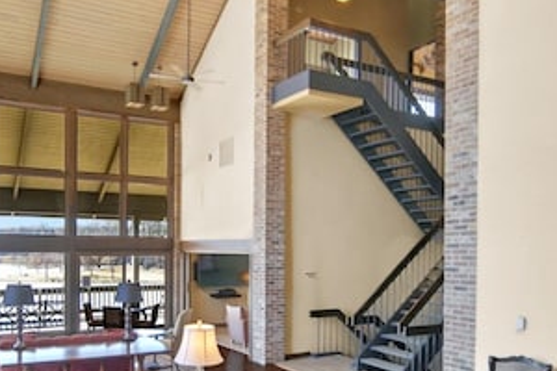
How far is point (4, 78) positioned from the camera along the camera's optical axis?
9.95 m

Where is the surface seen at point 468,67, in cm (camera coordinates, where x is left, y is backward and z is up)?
(-197, -594, 123)

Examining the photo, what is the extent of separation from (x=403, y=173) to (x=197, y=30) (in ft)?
15.8

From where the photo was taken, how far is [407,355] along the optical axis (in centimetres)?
796

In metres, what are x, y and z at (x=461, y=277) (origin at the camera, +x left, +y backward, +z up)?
(-1.91, -5.82, -0.99)

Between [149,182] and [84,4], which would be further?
[149,182]

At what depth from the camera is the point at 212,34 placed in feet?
34.7

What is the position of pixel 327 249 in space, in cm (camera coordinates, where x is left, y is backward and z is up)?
(-82, -944, -115)

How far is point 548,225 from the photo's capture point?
5.09 m

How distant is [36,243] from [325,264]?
5713 millimetres

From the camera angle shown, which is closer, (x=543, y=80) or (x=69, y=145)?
(x=543, y=80)

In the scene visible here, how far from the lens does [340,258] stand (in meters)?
9.59

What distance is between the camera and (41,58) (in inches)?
389

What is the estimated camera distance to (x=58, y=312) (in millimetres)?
10350

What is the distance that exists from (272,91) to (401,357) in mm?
4627

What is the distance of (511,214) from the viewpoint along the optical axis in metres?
5.40

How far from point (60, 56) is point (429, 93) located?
6.95m

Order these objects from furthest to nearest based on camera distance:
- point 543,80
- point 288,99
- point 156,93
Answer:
point 156,93
point 288,99
point 543,80

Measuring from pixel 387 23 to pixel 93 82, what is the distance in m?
6.46

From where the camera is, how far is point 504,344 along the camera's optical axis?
537 centimetres

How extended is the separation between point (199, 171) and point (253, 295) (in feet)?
10.4

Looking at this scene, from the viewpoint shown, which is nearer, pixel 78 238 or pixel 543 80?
pixel 543 80

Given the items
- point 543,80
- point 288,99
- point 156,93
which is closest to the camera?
point 543,80
